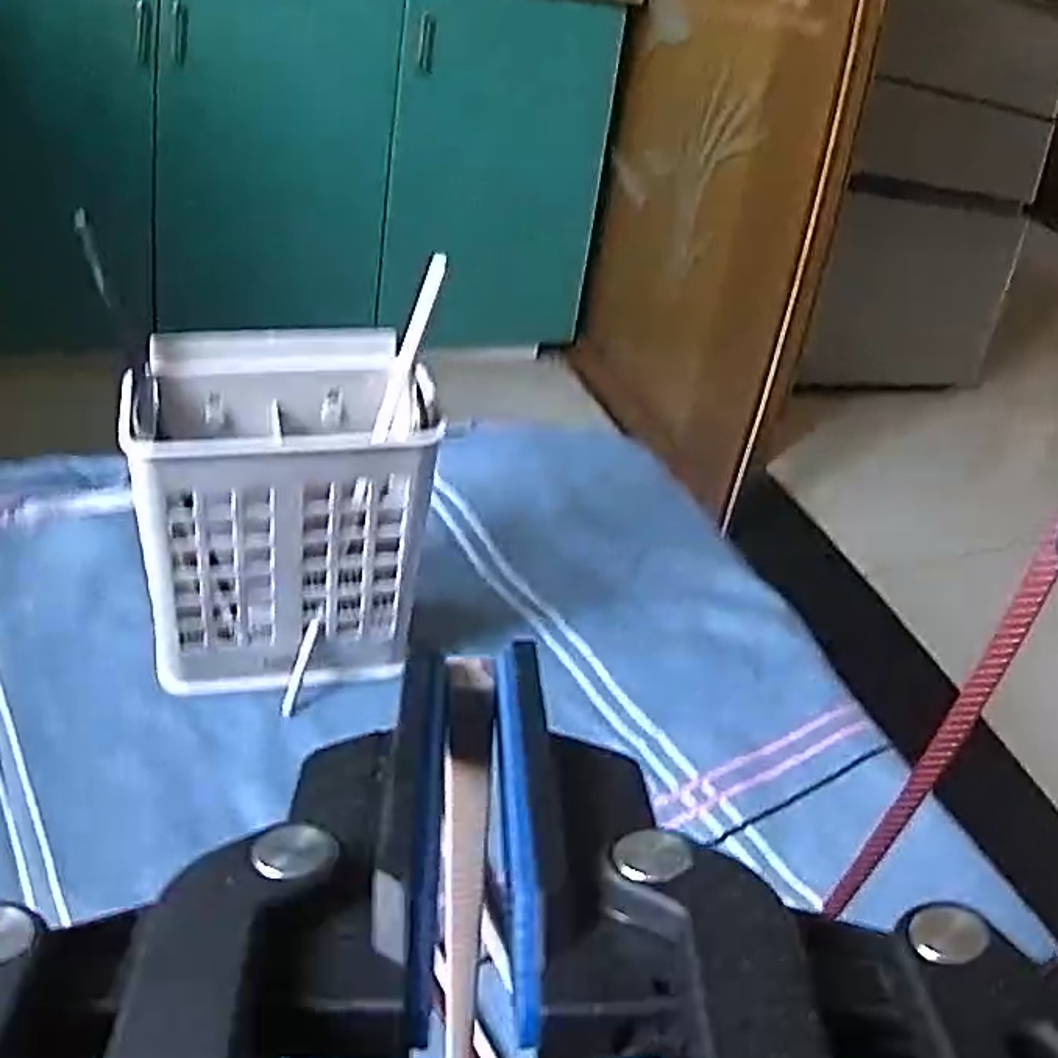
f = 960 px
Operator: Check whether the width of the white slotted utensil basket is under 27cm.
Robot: yes
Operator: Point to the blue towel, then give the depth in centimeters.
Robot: 89,762, 42.5cm
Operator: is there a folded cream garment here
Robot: no
